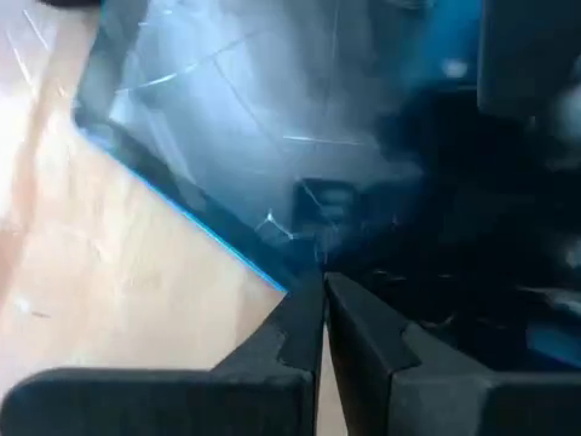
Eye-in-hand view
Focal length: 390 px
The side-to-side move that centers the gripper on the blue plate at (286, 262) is 0.4 in left.
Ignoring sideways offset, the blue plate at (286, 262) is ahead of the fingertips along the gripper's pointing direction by 0.8 in.
